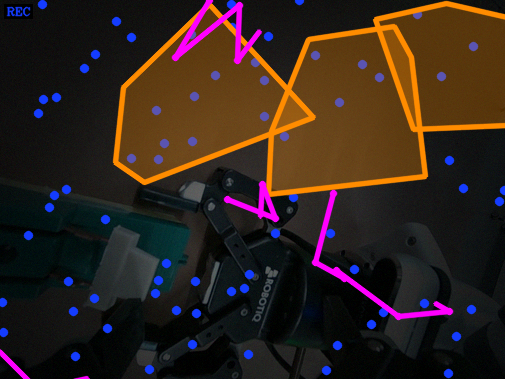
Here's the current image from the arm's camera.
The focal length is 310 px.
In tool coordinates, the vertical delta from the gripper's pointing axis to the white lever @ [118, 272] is 0.023 m up.
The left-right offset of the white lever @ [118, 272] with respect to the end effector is 0.053 m to the left.
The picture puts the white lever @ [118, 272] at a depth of 0.143 m.
